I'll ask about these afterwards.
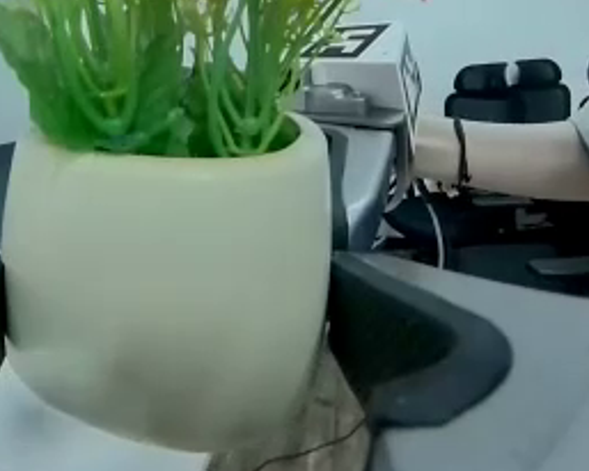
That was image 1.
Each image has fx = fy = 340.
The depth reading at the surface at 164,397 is 8.6 cm.
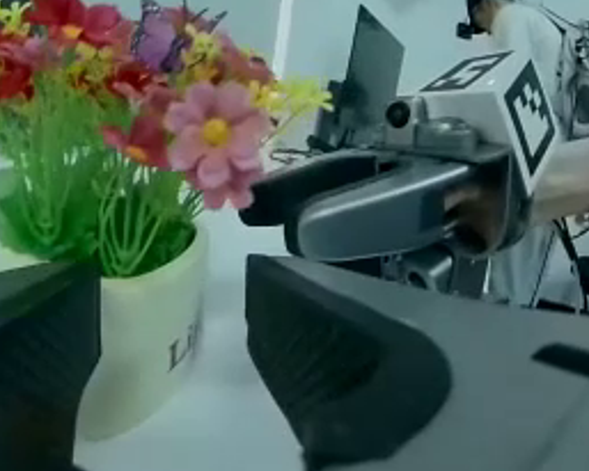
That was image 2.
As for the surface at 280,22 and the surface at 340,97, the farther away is the surface at 280,22.
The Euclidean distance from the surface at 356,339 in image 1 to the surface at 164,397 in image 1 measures 5.3 cm.
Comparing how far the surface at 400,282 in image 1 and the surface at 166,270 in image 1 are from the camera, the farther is the surface at 400,282 in image 1.
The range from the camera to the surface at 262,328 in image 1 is 8.9 cm.
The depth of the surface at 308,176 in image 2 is 23.5 cm.
